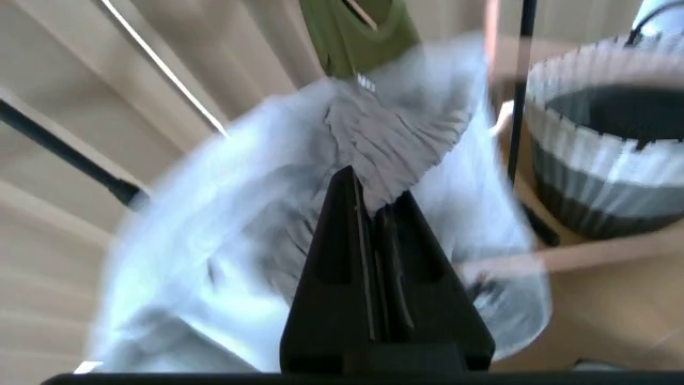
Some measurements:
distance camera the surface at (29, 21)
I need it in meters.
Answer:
The depth is 0.502 m.
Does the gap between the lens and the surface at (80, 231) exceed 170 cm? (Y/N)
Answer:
N
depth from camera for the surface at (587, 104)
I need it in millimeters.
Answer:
Depth: 886 mm.
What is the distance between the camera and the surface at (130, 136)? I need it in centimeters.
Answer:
Estimated at 69.9 cm.
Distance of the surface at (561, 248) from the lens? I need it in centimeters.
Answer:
Somewhere near 102.9 cm.
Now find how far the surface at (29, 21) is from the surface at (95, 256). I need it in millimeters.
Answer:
Around 605 mm.
